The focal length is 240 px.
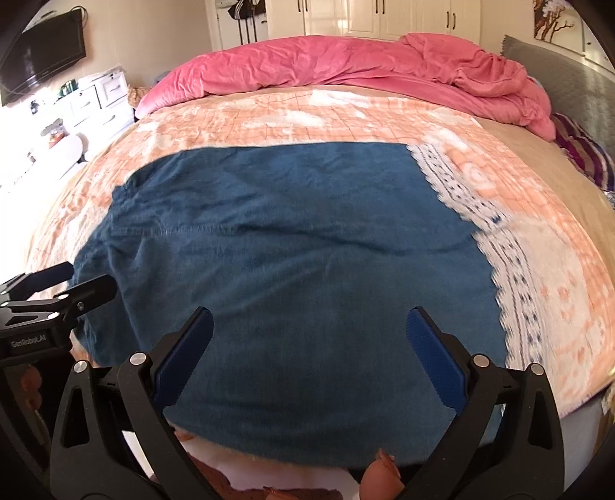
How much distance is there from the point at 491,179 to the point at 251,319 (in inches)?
14.57

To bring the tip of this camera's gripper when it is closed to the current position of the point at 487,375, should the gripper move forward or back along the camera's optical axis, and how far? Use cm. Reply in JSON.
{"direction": "back", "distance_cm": 7.9}

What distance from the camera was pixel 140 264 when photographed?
0.597ft

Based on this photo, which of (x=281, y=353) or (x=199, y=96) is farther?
(x=199, y=96)

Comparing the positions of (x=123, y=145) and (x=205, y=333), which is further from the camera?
(x=123, y=145)

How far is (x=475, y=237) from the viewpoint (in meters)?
0.19

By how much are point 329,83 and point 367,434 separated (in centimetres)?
87.4

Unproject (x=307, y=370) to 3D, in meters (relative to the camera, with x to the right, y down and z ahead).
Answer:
(0.000, 0.079, 0.135)

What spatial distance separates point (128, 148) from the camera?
436mm

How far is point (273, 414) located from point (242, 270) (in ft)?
0.36

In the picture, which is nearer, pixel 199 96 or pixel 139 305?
pixel 139 305

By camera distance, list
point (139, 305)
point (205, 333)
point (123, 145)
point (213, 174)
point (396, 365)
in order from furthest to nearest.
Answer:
point (123, 145) > point (213, 174) > point (139, 305) > point (396, 365) > point (205, 333)

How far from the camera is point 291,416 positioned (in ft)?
0.38

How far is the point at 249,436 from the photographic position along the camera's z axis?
10.8 cm

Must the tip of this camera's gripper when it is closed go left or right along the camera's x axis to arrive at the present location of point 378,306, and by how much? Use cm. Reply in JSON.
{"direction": "right", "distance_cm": 4.9}

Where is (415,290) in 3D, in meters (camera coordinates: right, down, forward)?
(0.081, 0.034, 0.163)

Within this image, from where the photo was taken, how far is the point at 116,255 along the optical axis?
0.19m

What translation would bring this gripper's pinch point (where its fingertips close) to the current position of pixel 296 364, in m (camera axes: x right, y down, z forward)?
(-0.008, 0.039, 0.008)

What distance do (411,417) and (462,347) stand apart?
8.1cm

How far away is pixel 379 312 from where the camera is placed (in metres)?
0.16

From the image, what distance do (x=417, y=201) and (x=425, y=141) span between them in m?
0.19

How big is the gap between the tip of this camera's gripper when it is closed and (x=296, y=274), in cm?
5.2

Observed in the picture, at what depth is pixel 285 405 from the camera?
0.12 m

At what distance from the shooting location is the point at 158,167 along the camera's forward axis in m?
0.28

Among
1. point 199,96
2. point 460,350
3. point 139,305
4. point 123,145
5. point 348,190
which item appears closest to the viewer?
point 460,350

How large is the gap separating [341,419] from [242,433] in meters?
0.06

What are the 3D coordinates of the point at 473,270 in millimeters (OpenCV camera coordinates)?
(141, 21, 163)
